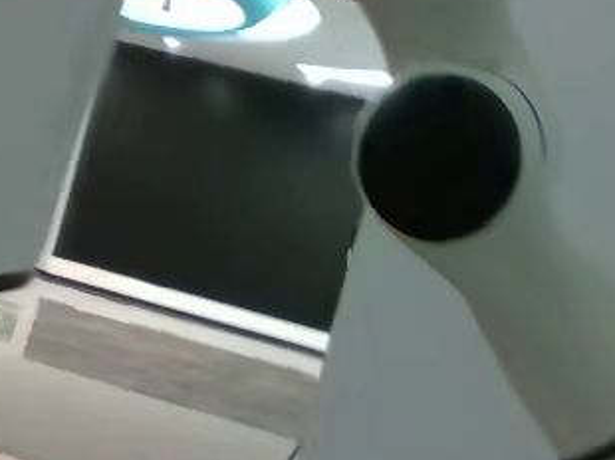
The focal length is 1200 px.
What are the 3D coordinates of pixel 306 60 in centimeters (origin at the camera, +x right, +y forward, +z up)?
(-0.3, 466.1, 65.5)

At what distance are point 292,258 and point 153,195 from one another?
29.01 inches

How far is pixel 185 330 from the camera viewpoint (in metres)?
5.50

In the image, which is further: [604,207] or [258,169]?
[258,169]

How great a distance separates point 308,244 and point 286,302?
275mm

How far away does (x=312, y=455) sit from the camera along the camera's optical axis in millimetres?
774

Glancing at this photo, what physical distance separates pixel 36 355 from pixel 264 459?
1.23 metres

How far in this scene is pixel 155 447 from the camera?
4.19m

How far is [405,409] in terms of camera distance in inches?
29.50

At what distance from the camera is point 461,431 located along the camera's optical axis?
735 millimetres

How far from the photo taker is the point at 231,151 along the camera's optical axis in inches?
212.99

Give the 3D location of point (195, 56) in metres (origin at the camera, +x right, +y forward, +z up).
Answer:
(-0.492, 5.390, 0.767)

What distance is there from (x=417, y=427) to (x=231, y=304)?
466.7 cm

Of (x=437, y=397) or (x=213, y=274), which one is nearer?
(x=437, y=397)

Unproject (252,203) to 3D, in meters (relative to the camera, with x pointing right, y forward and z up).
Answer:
(-0.242, 5.367, 0.119)

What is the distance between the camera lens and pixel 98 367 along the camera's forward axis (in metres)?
5.03

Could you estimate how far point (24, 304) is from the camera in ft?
17.91

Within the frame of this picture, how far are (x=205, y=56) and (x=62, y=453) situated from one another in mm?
1968

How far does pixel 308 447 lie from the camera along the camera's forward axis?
2.548ft

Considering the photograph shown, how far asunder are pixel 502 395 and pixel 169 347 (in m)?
4.70
